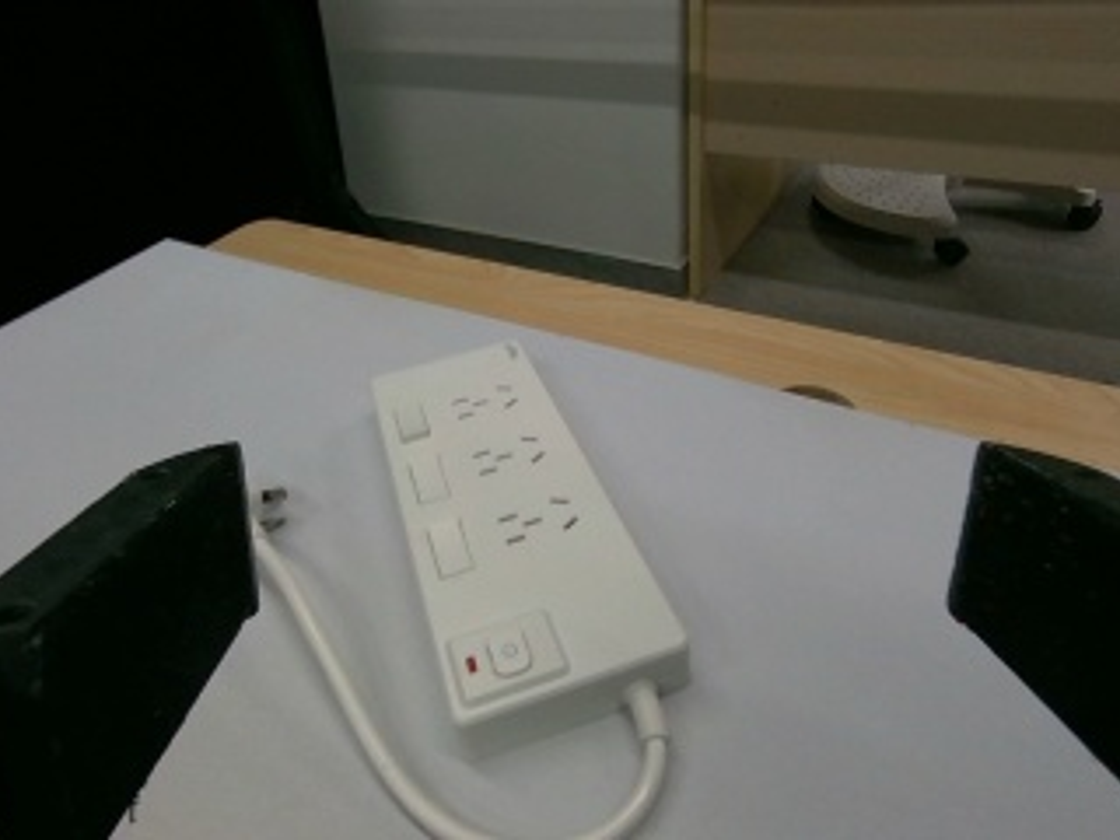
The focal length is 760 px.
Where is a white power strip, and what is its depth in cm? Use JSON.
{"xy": [554, 624], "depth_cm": 27.4}
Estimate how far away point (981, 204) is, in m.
1.856
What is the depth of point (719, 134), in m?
1.450
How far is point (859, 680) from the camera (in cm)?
27.0
